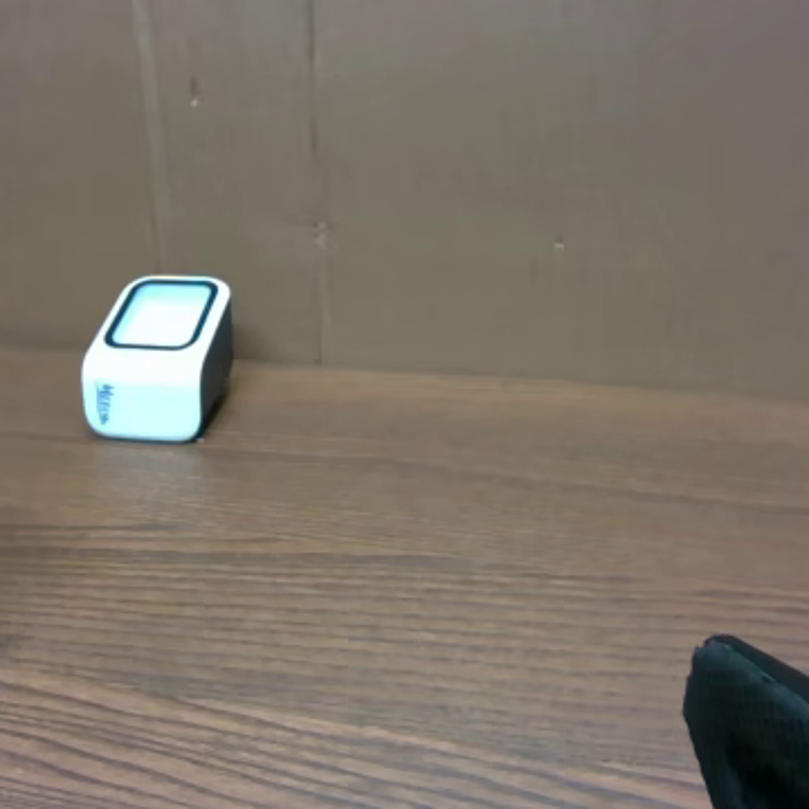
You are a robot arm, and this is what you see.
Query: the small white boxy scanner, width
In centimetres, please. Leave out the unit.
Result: 11.1
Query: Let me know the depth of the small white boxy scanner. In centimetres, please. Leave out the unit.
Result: 52.0
